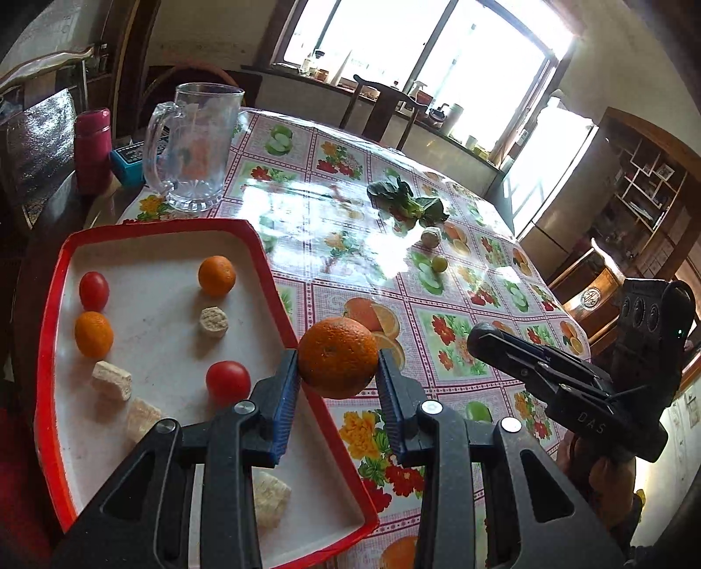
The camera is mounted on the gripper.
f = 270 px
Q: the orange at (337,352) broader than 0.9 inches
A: Yep
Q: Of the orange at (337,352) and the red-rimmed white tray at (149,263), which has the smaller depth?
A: The orange
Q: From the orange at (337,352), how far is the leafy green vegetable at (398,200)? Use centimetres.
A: 43.3 centimetres
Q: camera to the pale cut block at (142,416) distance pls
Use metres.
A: 0.119 metres
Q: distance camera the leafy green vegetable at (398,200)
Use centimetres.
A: 47.7 centimetres
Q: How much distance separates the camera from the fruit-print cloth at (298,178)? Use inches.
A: 16.6 inches
